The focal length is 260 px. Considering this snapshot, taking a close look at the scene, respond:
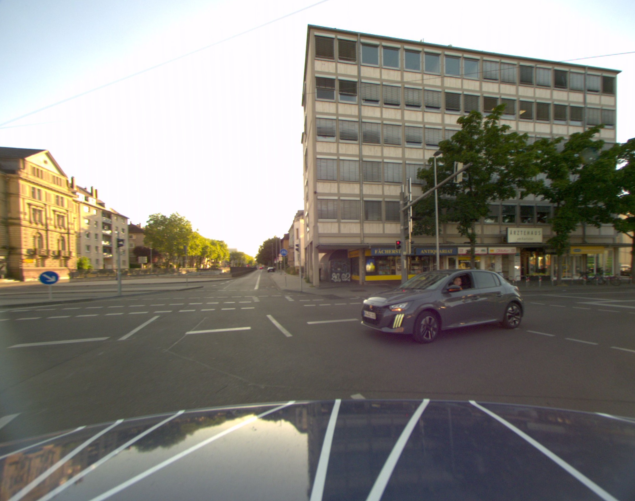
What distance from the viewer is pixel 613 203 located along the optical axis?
51.7 ft

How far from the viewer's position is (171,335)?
6.80 m

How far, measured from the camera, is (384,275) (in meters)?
20.8

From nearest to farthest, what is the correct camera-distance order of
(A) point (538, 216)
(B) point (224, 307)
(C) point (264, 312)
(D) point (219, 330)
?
(D) point (219, 330) → (C) point (264, 312) → (B) point (224, 307) → (A) point (538, 216)

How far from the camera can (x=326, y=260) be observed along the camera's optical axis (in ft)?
86.1

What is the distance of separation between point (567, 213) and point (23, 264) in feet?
218

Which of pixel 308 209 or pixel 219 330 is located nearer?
pixel 219 330

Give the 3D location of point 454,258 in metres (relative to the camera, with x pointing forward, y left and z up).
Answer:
(21.03, -11.60, -0.70)

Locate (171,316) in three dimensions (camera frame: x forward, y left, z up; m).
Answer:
(9.46, 5.04, -2.33)

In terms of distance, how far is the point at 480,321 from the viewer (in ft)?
17.2

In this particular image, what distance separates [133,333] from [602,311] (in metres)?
15.1

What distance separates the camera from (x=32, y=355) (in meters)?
5.42

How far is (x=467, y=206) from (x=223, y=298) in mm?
15900

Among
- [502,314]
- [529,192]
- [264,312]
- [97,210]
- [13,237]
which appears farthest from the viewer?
[97,210]

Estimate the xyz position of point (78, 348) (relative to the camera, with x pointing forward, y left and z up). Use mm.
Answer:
(5796, 4969, -2093)

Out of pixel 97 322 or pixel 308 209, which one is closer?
pixel 97 322

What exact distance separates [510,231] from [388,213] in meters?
9.83

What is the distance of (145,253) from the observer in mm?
78599

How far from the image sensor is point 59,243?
50073mm

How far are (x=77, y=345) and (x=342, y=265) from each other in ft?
61.8

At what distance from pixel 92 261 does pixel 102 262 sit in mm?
3190

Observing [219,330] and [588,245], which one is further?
[588,245]

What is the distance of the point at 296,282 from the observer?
26428mm
